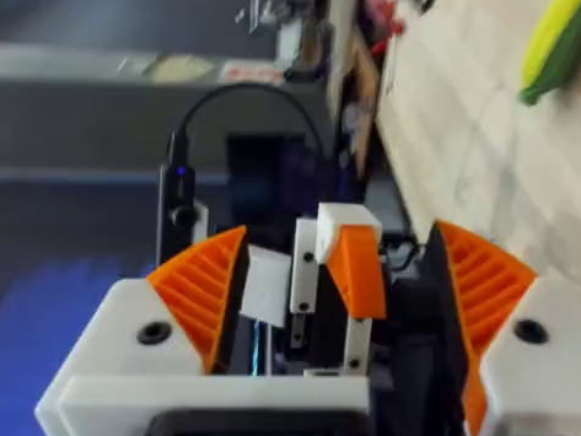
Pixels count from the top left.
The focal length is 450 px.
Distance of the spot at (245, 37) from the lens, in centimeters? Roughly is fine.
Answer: 418 cm
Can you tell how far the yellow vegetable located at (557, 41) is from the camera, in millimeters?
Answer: 282 mm
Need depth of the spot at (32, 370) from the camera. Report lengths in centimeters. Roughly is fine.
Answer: 259 cm
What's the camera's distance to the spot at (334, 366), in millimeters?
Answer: 354 mm
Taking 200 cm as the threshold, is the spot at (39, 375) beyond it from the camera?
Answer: yes
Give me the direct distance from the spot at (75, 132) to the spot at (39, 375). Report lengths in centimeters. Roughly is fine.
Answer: 168 cm
